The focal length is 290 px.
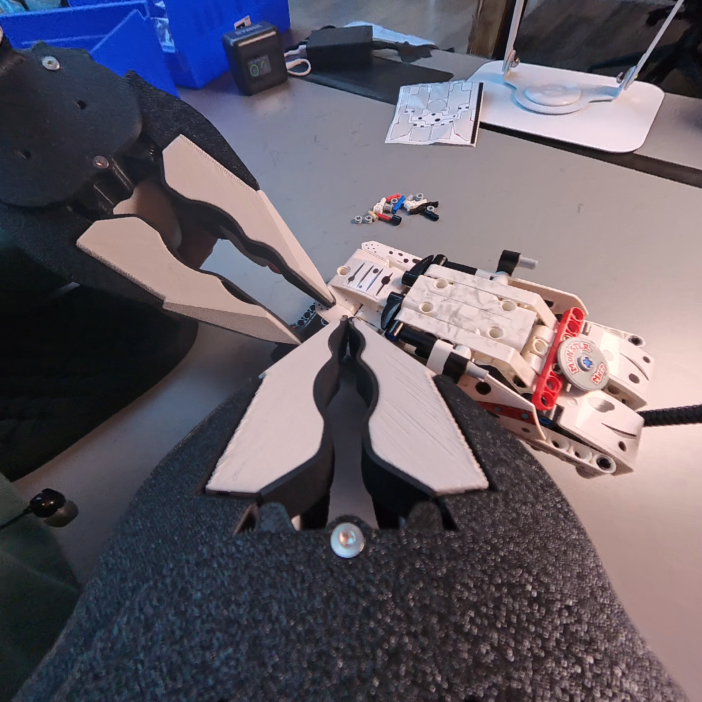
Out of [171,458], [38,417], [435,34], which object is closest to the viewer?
[171,458]

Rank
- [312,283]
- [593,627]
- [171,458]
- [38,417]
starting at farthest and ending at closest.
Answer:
[38,417], [312,283], [171,458], [593,627]

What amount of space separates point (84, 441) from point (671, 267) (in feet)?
1.55

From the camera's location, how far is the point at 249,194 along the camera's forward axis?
0.460 ft

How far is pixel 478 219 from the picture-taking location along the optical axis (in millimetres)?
285

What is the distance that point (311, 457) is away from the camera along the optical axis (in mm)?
70

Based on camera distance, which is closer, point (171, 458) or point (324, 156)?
point (171, 458)

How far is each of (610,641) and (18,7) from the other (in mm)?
2841

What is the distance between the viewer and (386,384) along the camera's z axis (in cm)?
9.4

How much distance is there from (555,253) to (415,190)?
0.15 metres

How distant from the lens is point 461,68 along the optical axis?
1.429 ft

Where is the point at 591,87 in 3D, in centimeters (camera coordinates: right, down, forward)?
(29.8, -32.7, 36.6)

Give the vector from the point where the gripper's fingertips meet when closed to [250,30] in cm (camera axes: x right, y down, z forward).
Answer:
(-13.7, -42.3, 25.0)

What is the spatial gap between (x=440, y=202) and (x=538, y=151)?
0.14 meters

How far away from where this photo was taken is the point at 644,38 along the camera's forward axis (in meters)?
1.91

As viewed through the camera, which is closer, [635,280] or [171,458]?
[171,458]

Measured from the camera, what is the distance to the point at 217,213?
0.455 feet

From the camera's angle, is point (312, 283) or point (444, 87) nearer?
point (312, 283)

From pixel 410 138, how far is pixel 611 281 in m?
0.27

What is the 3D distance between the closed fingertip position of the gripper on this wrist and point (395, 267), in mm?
44

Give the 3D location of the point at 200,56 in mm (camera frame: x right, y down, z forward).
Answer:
(-227, -445, 444)

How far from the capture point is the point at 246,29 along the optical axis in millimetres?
406

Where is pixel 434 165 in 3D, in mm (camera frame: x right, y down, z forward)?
(94, -207, 330)

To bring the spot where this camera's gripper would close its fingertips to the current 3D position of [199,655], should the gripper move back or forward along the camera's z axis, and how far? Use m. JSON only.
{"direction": "back", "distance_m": 0.113}

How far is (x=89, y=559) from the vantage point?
6.86 inches

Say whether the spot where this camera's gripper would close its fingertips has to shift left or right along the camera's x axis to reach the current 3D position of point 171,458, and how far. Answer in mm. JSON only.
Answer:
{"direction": "left", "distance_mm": 43}
